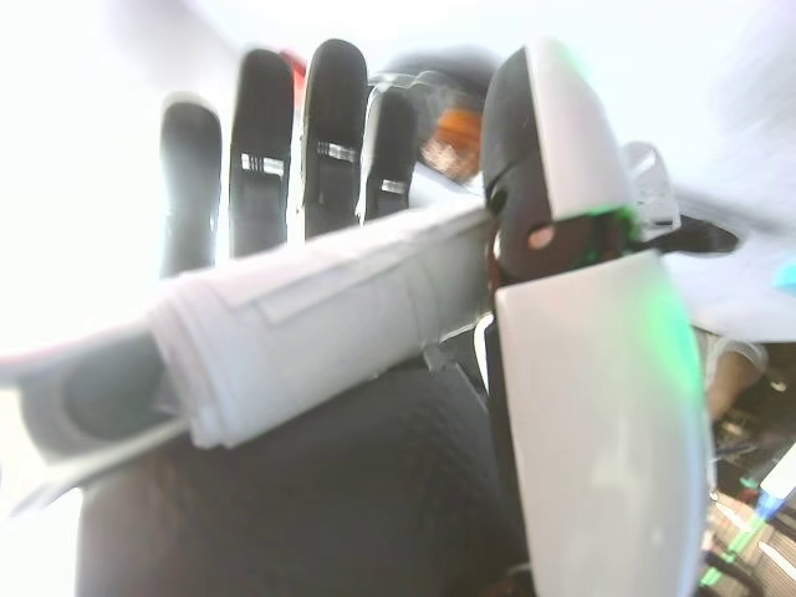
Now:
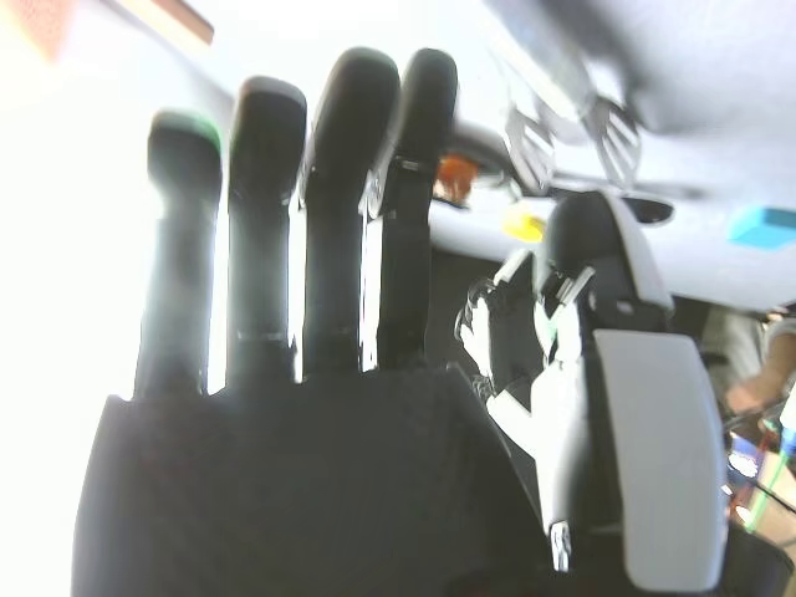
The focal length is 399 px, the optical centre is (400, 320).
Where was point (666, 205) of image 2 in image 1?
[738, 234]
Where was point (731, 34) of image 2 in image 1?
out of view
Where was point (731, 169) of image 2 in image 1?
out of view
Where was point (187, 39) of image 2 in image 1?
out of view
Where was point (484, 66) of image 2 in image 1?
out of view
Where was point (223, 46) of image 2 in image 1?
out of view
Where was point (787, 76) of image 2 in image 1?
out of view
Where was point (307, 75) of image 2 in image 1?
out of view
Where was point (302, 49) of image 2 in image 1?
out of view
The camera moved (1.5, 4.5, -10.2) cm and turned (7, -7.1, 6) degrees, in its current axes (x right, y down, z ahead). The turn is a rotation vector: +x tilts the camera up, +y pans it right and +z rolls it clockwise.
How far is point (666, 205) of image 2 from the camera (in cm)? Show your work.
Same point in image 1: (738, 234)
Lens distortion: too large to triangulate
Depth by eye ≈ 31.9 cm
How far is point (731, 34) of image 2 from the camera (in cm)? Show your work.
Same point in image 1: out of view, so can't triangulate
Depth by eye ≈ 17.0 cm
